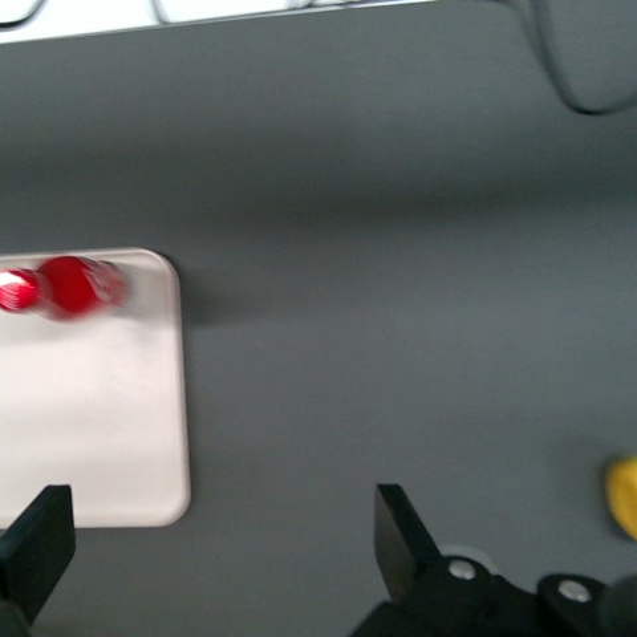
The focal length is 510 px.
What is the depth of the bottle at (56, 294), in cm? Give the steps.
Actual size ≈ 4.6 cm
Endpoints: (56, 258), (56, 317)
Size in the image = 317 − 258 = 59 px
Distance from the camera = focal length × actual size / size in the image = 510 × 4.6 / 59 = 39.8 cm
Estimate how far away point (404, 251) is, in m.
0.47
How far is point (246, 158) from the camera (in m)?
0.47
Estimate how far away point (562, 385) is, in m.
0.48
